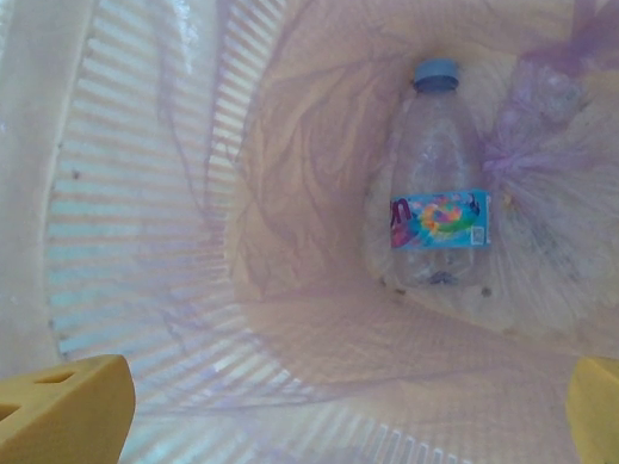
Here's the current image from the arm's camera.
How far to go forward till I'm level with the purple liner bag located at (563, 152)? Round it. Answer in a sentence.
The fingertips would come level with the purple liner bag located at (563, 152) after a forward move of 0.26 m.
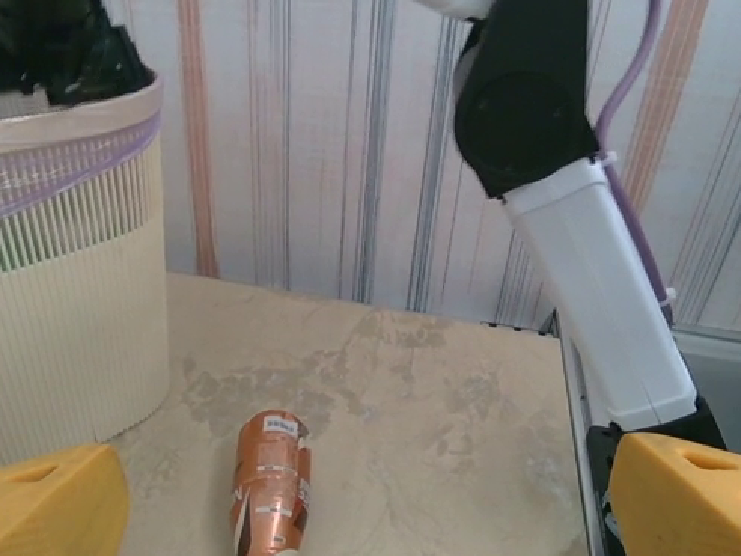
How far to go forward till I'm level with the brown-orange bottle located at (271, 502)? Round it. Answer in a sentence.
The fingertips would come level with the brown-orange bottle located at (271, 502) after a forward move of 0.22 m.
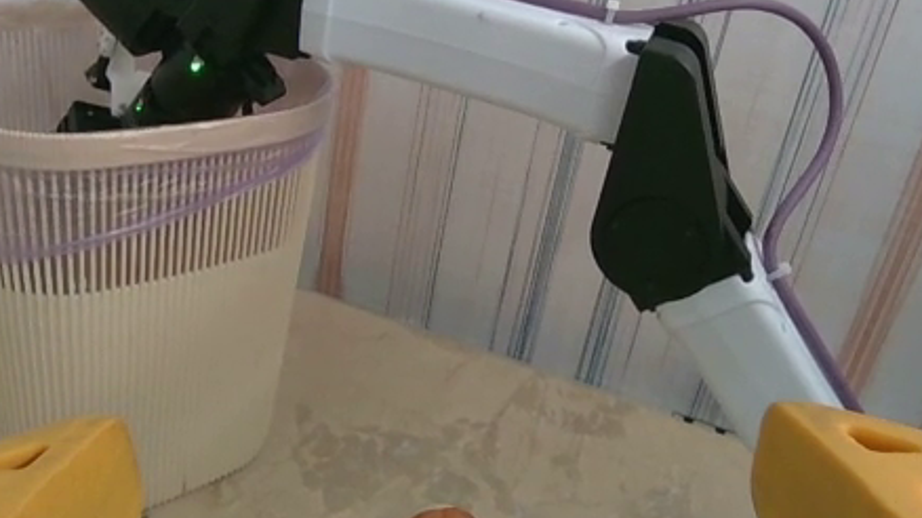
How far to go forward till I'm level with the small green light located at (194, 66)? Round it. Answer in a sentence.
The fingertips would come level with the small green light located at (194, 66) after a forward move of 0.37 m.
